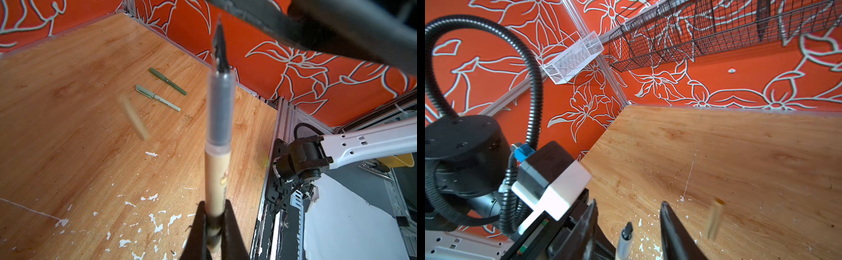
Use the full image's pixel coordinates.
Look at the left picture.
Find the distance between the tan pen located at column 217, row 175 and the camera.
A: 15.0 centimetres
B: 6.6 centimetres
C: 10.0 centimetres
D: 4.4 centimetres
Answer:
B
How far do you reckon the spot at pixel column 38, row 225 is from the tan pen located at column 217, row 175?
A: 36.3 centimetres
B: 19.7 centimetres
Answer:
A
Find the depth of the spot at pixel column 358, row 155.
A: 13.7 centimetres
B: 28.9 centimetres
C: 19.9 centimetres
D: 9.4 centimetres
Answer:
B
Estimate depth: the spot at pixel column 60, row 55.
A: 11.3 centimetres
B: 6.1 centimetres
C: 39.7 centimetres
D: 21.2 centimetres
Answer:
C
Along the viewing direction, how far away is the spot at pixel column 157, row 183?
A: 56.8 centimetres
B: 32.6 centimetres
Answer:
B
